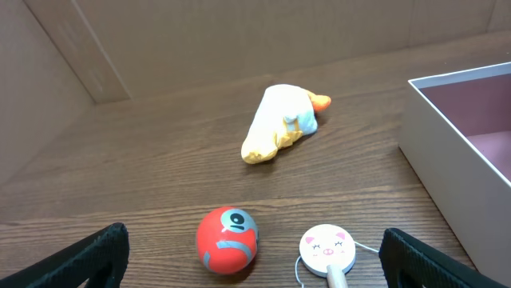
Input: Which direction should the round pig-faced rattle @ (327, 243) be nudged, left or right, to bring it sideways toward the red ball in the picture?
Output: left
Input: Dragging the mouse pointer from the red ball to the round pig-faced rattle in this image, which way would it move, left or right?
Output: right
